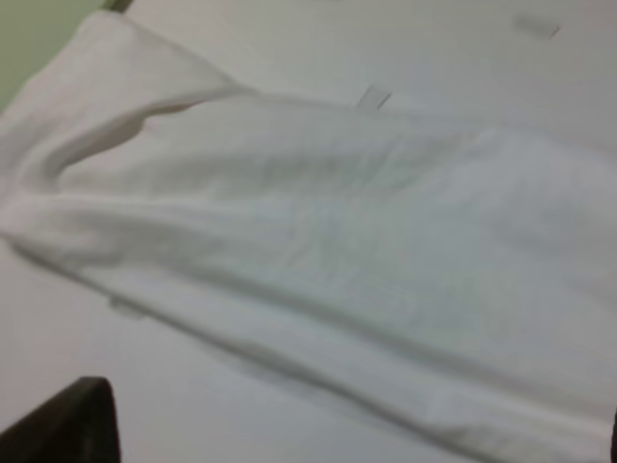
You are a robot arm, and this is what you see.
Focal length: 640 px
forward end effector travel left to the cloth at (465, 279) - 26.3 cm.
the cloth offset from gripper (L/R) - Right 7.3 cm.
